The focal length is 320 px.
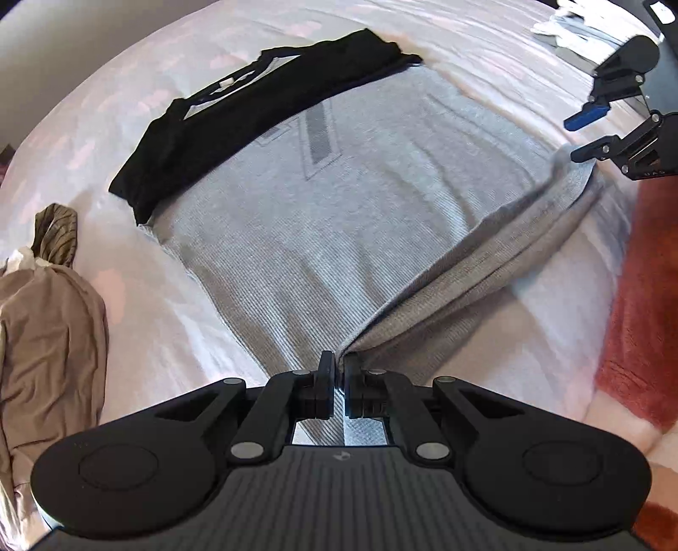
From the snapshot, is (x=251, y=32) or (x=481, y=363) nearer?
(x=481, y=363)

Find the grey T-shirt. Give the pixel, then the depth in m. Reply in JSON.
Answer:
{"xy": [339, 204], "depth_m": 0.259}

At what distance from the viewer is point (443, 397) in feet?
0.288

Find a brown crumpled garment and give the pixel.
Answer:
(46, 339)

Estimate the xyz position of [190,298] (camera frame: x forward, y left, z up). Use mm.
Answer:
(240, 124, -12)

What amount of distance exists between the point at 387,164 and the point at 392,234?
78 millimetres

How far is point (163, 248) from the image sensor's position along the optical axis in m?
0.259

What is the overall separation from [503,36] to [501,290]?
53.3 centimetres

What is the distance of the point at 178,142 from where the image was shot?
29.8 cm

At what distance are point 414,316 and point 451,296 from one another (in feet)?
0.103

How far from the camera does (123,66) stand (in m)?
0.540

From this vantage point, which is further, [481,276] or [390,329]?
[481,276]

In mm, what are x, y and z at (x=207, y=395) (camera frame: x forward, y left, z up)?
(85, 40, -34)

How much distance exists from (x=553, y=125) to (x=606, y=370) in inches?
11.20

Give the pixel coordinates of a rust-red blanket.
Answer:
[635, 339]

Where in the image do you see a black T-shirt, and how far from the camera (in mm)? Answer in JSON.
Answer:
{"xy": [254, 110], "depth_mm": 315}

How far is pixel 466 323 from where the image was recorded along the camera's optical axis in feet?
0.695

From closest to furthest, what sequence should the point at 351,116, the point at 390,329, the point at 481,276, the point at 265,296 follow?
1. the point at 390,329
2. the point at 481,276
3. the point at 265,296
4. the point at 351,116

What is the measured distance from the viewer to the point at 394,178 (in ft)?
0.873

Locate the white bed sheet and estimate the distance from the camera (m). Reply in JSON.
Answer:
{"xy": [126, 85], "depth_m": 0.460}

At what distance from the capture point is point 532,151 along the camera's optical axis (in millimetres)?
269

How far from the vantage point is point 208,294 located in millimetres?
232
